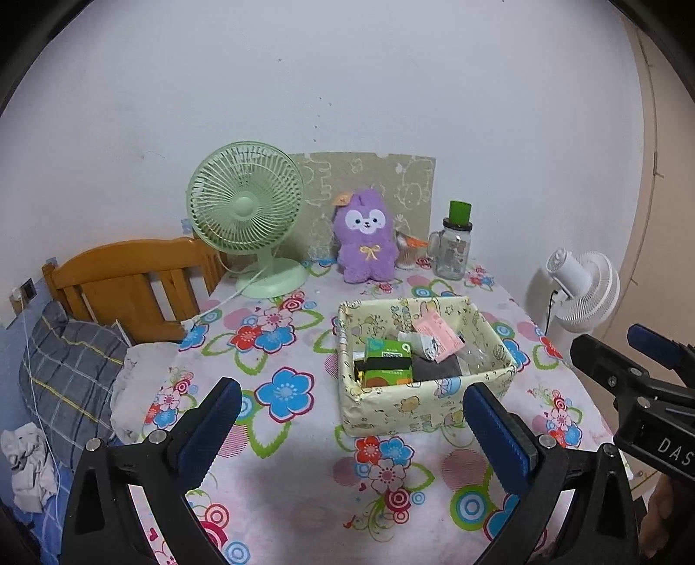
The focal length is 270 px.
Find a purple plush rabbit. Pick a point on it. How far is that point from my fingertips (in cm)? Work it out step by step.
Where the fingertips would meet: at (349, 373), depth: about 13.1 cm
Purple plush rabbit: at (363, 226), depth: about 57.8 cm
Forward = object depth - fingertip depth = 57.8 - 13.1 = 44.7 cm
Right of the fingertips: about 2.9 cm
Down from the fingertips: about -20.6 cm
Total distance = sqrt(forward^2 + right^2 + down^2) = sqrt(44.7^2 + 2.9^2 + (-20.6)^2) = 49.3 cm
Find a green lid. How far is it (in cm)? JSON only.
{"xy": [459, 211], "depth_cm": 54.2}
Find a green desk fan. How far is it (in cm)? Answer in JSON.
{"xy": [244, 195], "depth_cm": 39.5}
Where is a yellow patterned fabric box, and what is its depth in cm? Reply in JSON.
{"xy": [399, 409], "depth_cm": 24.8}
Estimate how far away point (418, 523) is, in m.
0.20
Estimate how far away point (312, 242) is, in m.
0.69
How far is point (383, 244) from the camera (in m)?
0.59
